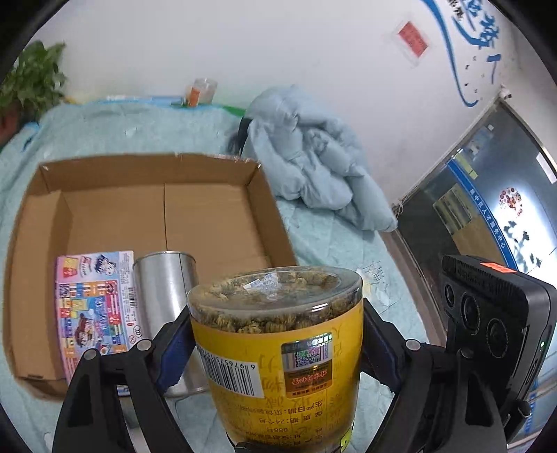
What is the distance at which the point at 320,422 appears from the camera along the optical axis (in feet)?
0.216

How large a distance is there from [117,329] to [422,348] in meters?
0.298

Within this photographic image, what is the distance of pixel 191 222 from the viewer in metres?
0.365

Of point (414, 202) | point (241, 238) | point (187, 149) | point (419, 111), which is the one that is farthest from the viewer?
point (414, 202)

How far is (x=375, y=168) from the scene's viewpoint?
1.467m

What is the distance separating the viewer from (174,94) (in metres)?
0.576

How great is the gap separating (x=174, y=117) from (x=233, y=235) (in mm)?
466

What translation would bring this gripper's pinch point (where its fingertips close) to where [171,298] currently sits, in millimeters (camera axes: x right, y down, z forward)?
(-118, 28, 81)

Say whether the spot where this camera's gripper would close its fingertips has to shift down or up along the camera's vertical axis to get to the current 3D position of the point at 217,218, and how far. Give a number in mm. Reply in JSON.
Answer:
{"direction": "up", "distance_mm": 79}

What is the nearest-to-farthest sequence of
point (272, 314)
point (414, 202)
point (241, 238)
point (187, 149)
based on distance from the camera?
point (272, 314), point (241, 238), point (187, 149), point (414, 202)

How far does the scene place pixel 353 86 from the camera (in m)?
0.782

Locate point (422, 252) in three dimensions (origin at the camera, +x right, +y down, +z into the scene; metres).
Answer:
(1.711, 0.121, 2.139)

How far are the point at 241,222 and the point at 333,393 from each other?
0.373 metres

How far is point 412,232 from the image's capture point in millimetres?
2220

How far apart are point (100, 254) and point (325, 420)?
0.319 m

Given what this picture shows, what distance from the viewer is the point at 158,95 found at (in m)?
0.547

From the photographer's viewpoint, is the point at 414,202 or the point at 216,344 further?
the point at 414,202

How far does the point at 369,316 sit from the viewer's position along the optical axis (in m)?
0.089

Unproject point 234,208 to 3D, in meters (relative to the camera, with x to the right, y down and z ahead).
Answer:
(-0.089, -0.067, 0.425)

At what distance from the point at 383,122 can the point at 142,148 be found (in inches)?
50.03

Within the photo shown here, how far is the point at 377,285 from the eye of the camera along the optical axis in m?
0.517

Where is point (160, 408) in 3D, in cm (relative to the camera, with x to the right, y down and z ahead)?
(-3.5, 4.9, 4.1)

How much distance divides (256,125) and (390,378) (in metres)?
0.524

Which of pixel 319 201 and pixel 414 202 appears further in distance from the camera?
pixel 414 202

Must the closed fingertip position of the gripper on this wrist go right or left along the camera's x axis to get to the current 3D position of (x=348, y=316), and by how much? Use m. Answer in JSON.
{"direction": "right", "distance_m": 0.027}

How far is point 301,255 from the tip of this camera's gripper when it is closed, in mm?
303

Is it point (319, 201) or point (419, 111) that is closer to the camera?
point (319, 201)
